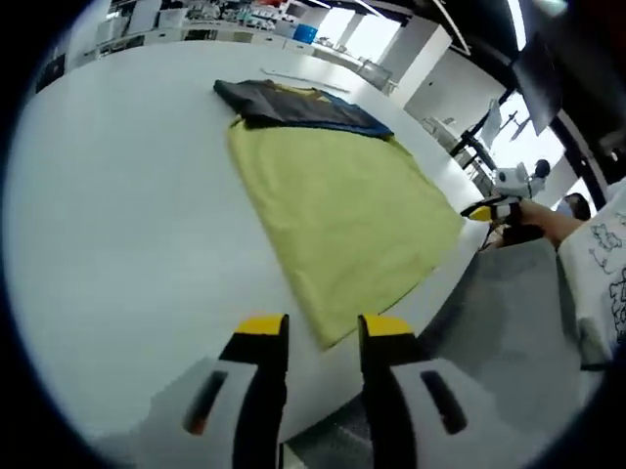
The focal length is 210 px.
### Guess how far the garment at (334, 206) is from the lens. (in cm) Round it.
20

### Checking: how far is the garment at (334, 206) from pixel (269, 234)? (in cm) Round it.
7

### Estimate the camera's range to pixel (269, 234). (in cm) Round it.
15

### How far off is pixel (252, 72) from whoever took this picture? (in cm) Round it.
36

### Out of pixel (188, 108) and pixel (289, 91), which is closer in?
pixel (188, 108)

